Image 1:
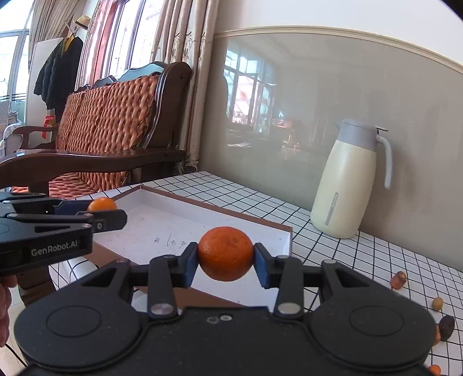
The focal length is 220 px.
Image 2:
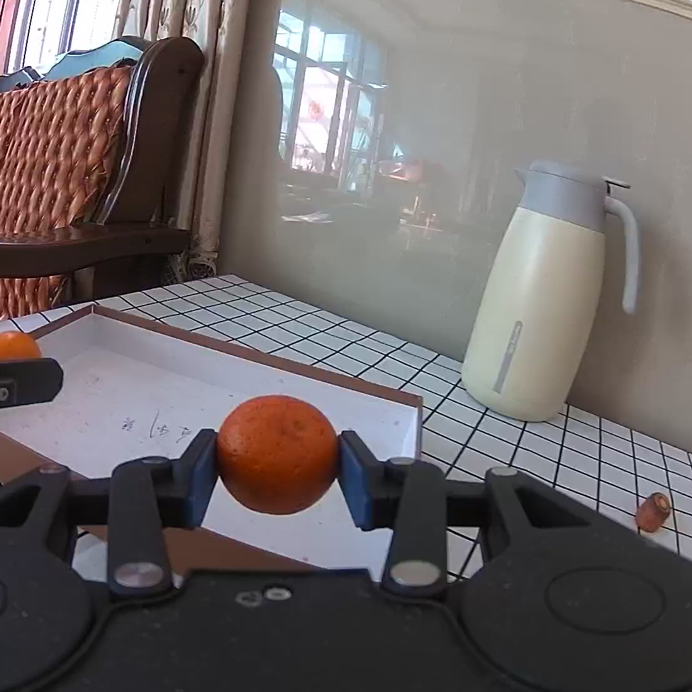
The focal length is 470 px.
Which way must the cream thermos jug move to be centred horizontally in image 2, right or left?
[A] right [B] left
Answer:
B
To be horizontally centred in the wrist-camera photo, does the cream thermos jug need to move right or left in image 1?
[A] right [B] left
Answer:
B
